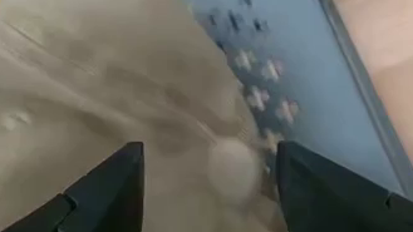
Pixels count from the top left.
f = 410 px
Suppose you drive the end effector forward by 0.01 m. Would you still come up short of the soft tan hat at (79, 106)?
yep

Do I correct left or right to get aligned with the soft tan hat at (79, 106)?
left

